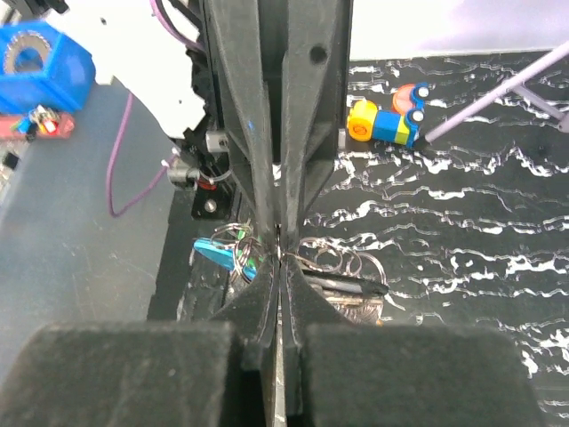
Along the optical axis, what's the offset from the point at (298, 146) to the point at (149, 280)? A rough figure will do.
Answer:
With the point at (298, 146) set to zero depth, the point at (149, 280) sits at 43 centimeters.
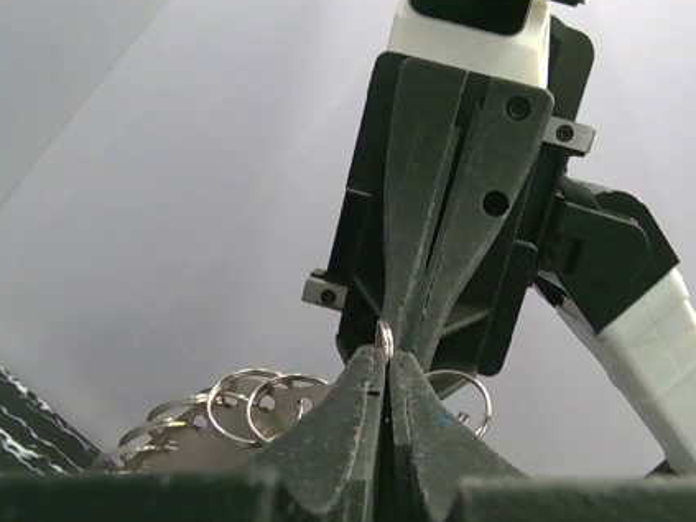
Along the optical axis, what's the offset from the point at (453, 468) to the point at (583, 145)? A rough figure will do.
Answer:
With the point at (453, 468) set to zero depth, the point at (583, 145) sits at 14 centimeters.
